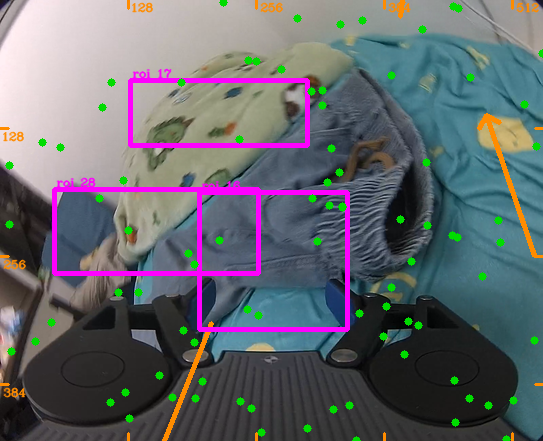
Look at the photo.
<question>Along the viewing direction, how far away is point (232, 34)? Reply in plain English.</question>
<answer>It's about 83.0 centimetres away.</answer>
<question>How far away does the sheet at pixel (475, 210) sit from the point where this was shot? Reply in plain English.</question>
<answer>I'd say 15.9 centimetres.</answer>
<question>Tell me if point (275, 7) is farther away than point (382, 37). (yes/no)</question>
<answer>yes</answer>
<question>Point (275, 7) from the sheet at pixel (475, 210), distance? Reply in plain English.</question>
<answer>Close to 69.9 centimetres.</answer>
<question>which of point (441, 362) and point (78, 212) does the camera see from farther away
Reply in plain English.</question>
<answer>Point (78, 212) sits farther back.</answer>
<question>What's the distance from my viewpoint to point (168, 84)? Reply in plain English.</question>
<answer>97.8 centimetres.</answer>
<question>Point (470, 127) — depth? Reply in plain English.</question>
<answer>19.5 centimetres from the camera.</answer>
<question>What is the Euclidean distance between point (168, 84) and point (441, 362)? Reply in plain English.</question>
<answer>Approximately 125.5 centimetres.</answer>
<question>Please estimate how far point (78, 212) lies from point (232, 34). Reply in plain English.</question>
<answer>Roughly 111.5 centimetres in a straight line.</answer>
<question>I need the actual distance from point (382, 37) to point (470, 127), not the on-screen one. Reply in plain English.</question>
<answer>My estimate is 33.0 centimetres.</answer>
